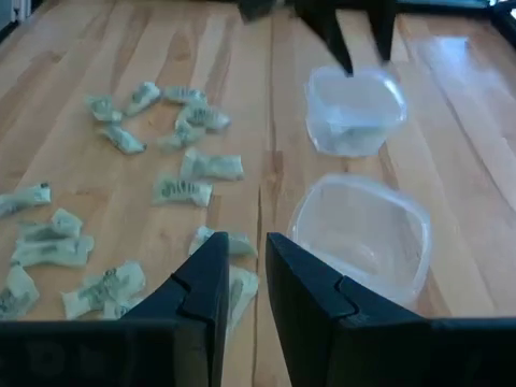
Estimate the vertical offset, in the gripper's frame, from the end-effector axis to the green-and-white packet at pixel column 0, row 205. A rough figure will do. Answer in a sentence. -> The up/down move of the end effector in its own frame that lines it up with the green-and-white packet at pixel column 0, row 205 is 6cm down.
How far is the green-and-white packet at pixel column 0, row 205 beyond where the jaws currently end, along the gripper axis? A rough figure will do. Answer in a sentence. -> To be level with the green-and-white packet at pixel column 0, row 205, the gripper must still advance 17cm.
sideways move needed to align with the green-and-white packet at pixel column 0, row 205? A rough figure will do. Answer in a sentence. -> The left-right offset of the green-and-white packet at pixel column 0, row 205 with respect to the end effector is 20cm left.
